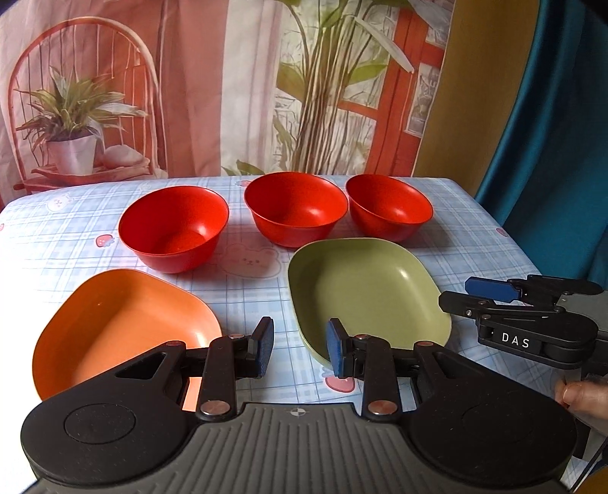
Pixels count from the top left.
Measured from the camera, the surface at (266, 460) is 0.044 m away.
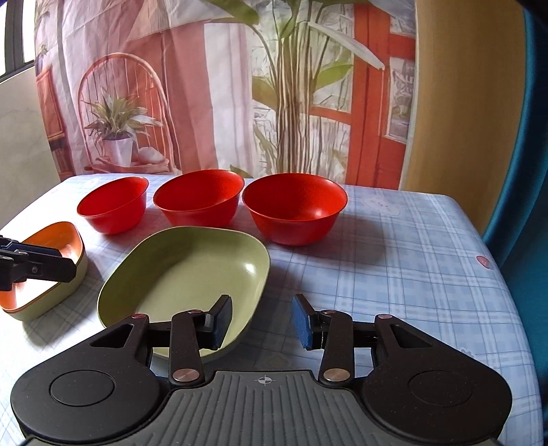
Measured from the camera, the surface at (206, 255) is 0.280 m away.
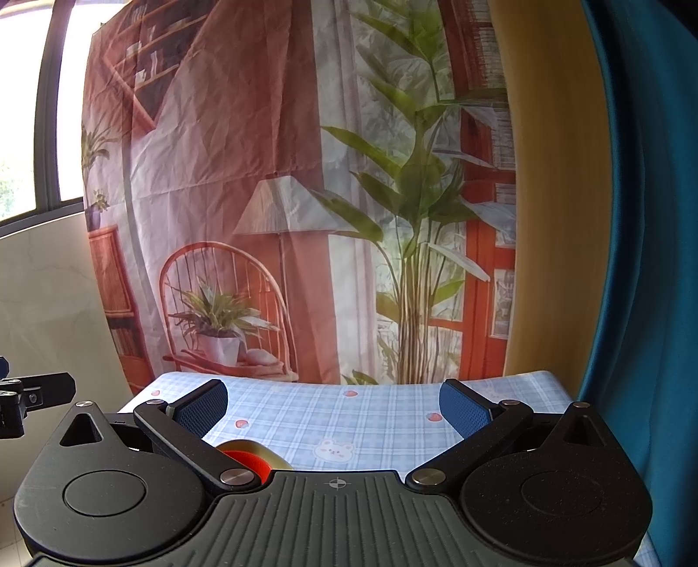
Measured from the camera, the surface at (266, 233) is 0.731 m away.
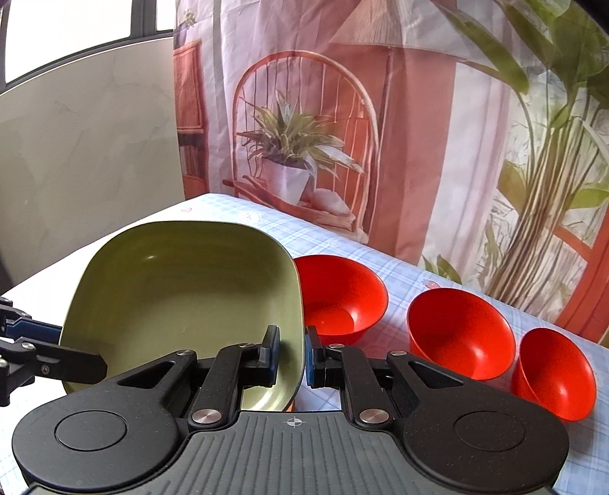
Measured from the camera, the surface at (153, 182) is 1.061 m away.
